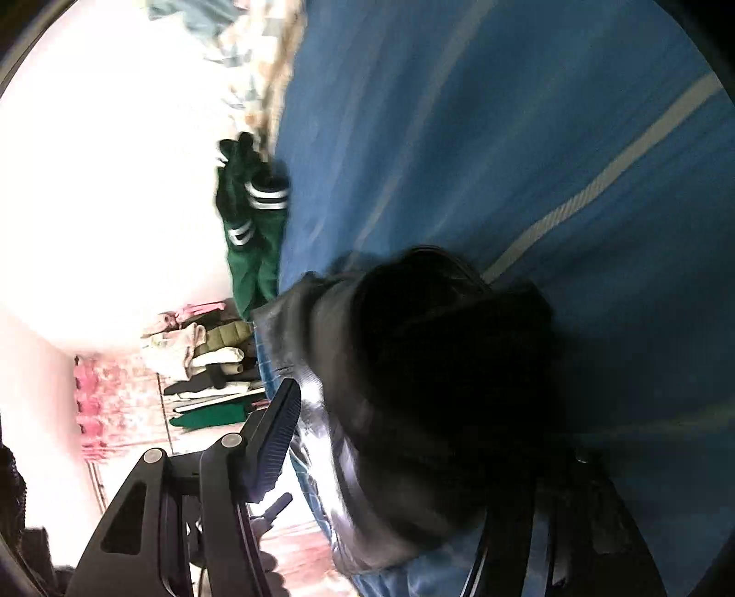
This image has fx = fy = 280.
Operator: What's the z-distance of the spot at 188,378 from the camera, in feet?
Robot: 5.1ft.
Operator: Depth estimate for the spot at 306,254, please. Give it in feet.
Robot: 1.2ft.
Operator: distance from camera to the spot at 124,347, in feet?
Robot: 5.9ft.
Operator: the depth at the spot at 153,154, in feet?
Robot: 2.4ft.
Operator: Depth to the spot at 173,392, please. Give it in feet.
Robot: 5.1ft.
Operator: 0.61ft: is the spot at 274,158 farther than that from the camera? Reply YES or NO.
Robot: YES.
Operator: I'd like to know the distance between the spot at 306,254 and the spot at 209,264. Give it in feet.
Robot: 4.4ft.
